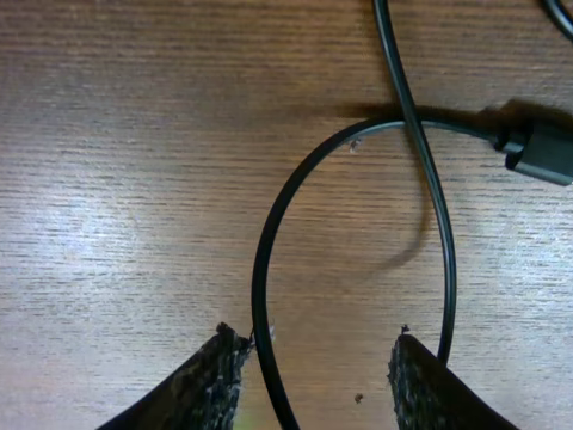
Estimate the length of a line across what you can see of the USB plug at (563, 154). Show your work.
Actual span ≈ 1.4 cm
Endpoints: (555, 183), (570, 132)
Apparent span = √((570 − 555)² + (183 − 132)²) = 53 px
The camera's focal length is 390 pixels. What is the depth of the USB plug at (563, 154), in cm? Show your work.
Distance from the camera = focal length × actual span ÷ apparent span = 390 × 1.4 ÷ 53 = 10.3 cm
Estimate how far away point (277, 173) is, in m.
0.117
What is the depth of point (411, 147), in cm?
11.1
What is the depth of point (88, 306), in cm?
14.9
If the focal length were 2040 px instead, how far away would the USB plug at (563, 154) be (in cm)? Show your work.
Distance from the camera = focal length × actual span ÷ apparent span = 2040 × 1.4 ÷ 53 = 53.9 cm
